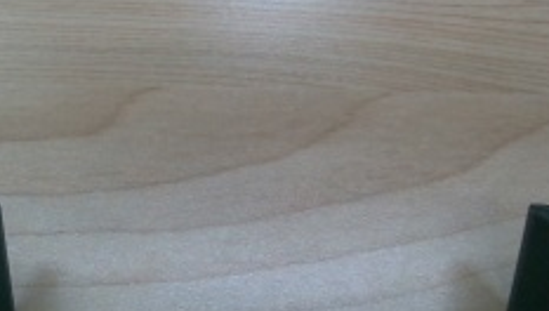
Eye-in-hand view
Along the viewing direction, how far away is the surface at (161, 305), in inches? 3.7 in.
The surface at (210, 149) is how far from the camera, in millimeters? 111 mm.
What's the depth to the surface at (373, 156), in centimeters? 11.4 cm.
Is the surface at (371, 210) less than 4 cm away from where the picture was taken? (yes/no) No.
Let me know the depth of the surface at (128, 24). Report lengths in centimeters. 12.8 cm.
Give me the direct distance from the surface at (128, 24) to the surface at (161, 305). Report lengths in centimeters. 7.2 cm.
